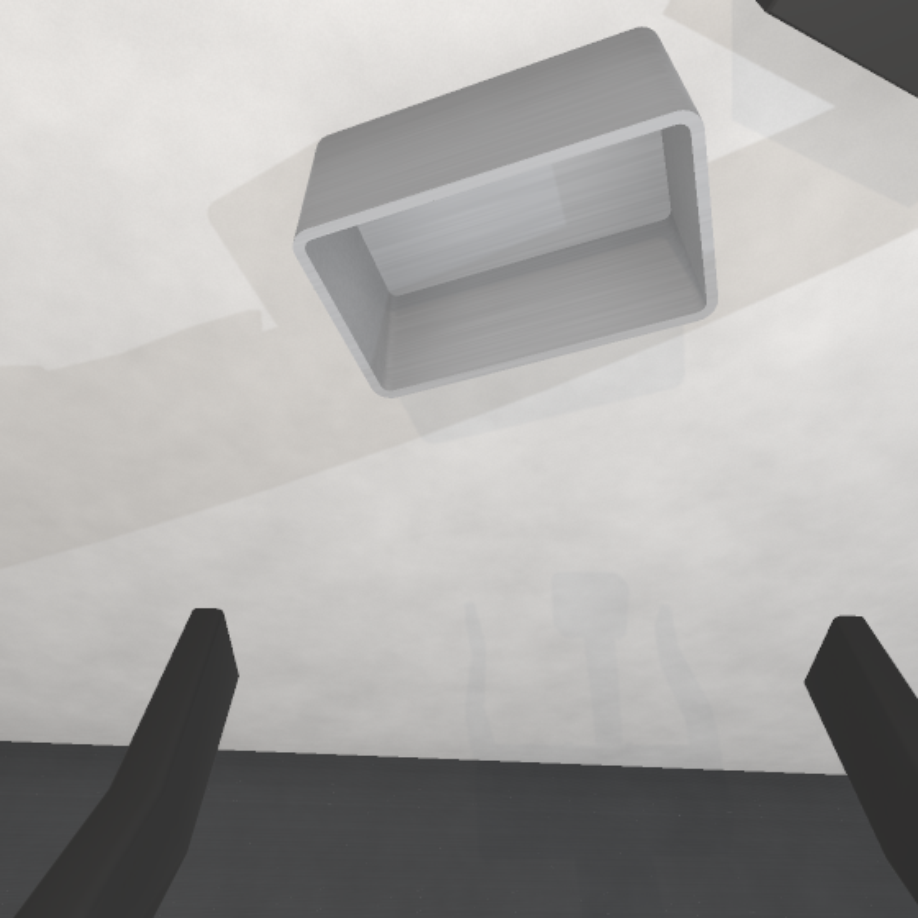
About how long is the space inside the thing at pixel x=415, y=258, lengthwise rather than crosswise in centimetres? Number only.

11.3

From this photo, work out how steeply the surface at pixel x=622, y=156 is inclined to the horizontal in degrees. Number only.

0

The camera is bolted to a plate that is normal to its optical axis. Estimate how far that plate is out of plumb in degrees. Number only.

41

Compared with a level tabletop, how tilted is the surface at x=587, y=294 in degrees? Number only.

90

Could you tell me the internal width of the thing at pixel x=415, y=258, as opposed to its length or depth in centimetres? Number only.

6.4

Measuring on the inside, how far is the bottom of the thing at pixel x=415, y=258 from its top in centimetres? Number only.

5.7

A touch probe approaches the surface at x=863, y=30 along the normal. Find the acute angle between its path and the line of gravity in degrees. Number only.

0

